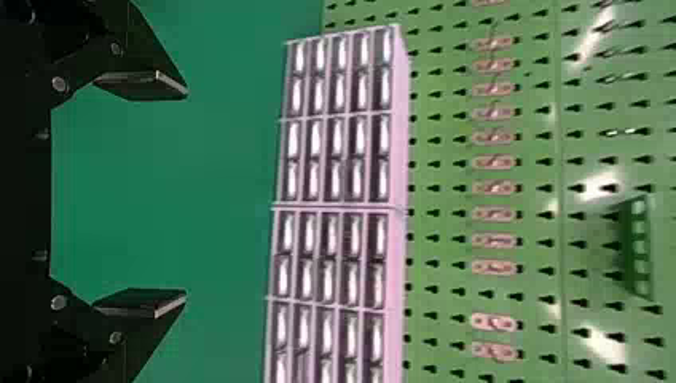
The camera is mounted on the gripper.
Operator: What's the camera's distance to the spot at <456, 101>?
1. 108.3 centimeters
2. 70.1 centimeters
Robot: 2
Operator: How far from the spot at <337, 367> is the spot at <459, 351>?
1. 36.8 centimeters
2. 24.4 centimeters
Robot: 2
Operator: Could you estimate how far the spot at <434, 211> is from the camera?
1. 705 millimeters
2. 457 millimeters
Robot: 1
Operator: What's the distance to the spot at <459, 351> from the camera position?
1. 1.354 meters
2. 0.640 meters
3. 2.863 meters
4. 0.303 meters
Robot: 2
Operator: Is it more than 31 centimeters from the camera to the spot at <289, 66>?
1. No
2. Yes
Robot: 2
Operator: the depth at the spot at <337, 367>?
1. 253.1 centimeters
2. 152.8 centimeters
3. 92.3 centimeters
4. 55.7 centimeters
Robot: 4
